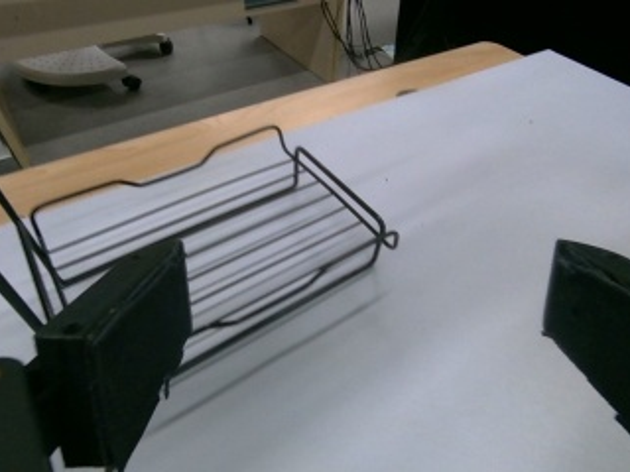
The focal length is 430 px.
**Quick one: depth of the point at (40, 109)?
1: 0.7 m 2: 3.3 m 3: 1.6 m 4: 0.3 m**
3

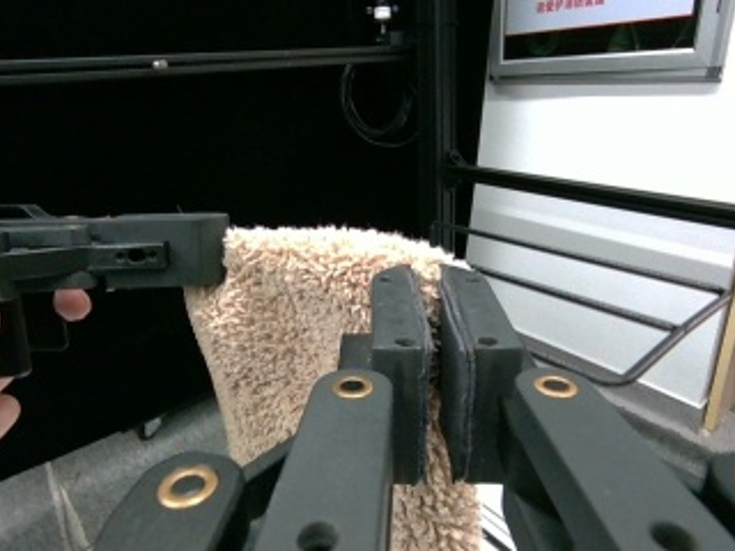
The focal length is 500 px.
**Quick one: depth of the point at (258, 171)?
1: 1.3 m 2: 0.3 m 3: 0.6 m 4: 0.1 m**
1

